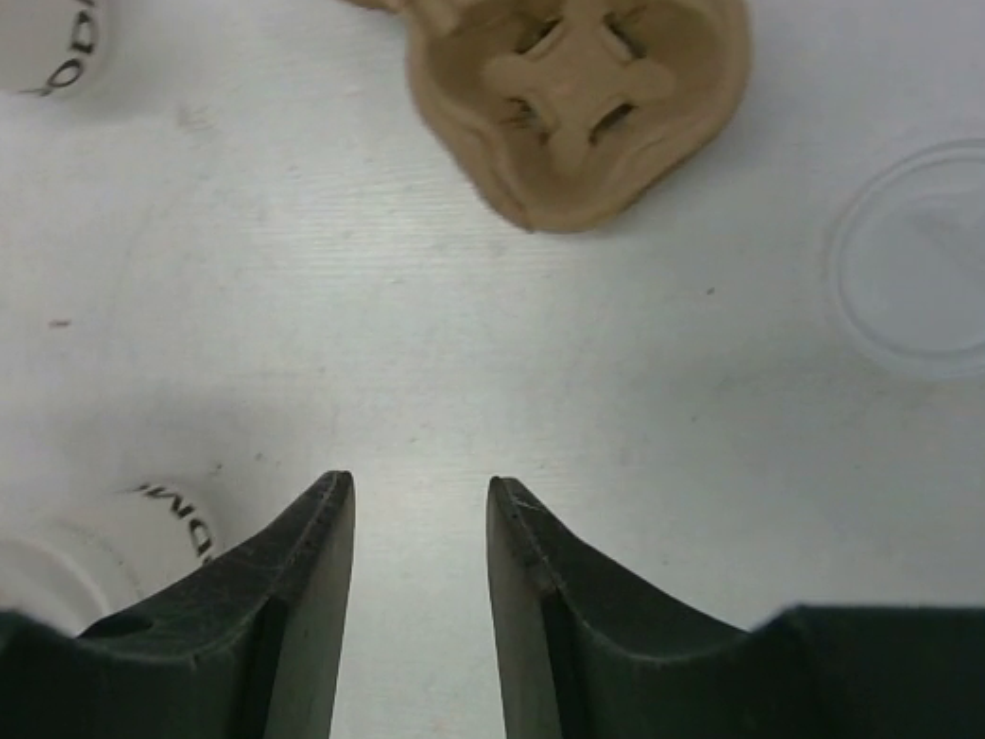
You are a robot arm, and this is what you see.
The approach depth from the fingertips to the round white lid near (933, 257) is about 0.151 m.
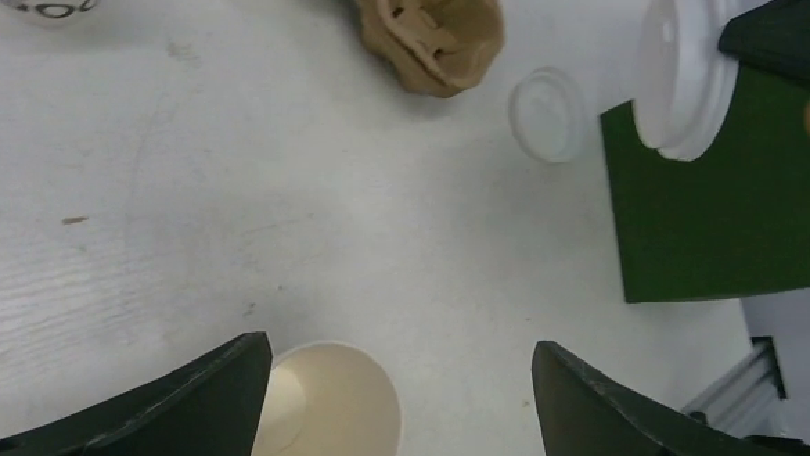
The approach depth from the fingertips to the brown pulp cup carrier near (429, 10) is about 0.372 m.
